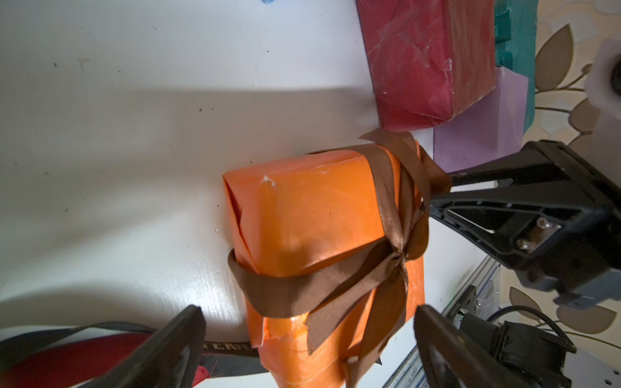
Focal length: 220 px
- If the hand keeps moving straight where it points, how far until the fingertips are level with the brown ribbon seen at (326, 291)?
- 0.7 inches.
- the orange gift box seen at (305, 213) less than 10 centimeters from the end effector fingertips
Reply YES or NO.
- YES
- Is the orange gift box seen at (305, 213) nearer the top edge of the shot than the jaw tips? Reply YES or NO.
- YES.
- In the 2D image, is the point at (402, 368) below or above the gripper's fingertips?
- Below.
